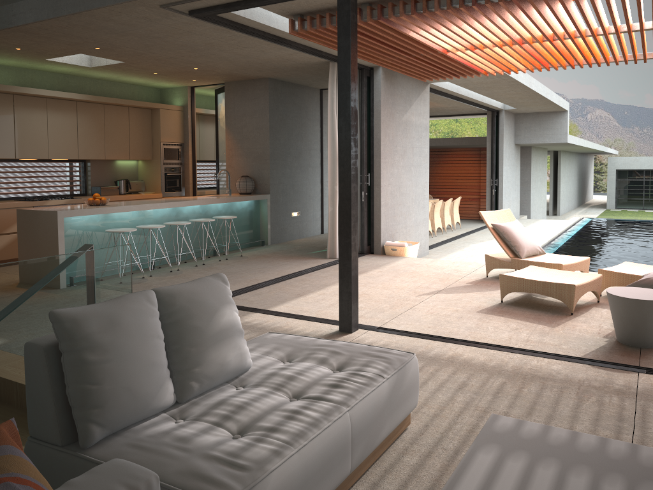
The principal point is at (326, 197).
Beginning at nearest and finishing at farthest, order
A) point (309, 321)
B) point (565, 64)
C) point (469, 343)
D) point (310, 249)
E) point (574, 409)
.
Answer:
point (574, 409), point (469, 343), point (309, 321), point (565, 64), point (310, 249)

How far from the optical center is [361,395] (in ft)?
8.07

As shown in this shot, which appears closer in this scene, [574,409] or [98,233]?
[574,409]

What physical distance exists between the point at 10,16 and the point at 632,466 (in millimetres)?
6881

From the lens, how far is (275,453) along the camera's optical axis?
195 cm

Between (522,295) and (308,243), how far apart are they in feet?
15.6

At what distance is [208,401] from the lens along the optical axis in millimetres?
2422

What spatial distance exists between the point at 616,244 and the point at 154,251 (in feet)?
31.5

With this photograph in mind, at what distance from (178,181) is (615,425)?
9138 mm

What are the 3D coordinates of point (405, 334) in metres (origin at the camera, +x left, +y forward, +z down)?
(-0.65, 4.66, 1.13)

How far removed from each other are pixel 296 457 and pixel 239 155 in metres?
8.61

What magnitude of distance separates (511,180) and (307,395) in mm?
15548

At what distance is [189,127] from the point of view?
10905 millimetres

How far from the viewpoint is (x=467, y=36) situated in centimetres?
616

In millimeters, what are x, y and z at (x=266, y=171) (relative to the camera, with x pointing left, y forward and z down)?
(1070, 10010, -468)

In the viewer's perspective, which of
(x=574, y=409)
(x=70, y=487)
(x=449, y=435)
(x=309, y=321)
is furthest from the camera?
(x=309, y=321)

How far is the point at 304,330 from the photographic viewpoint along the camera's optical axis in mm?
4787

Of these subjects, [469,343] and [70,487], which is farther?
[469,343]

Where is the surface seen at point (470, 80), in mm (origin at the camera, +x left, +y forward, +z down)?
(-2668, 10410, -2160)

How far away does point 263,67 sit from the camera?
8853mm

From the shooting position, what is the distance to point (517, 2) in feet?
15.5

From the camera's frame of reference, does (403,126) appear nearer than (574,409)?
No

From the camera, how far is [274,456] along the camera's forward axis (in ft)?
6.36
